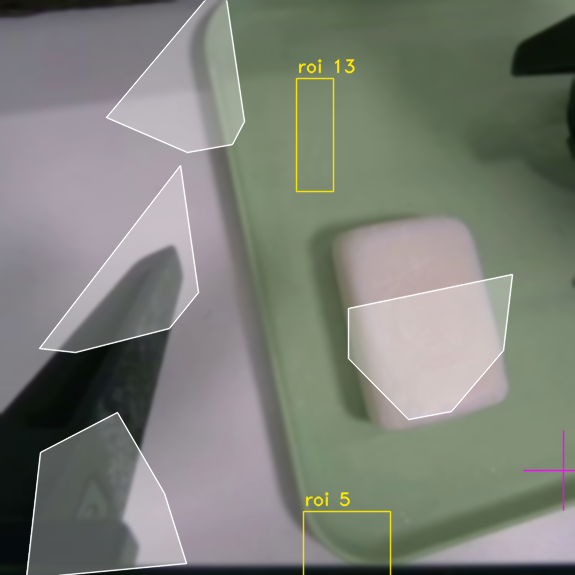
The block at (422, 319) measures 6.3 centimeters across.
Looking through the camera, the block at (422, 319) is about 22.1 centimeters away.
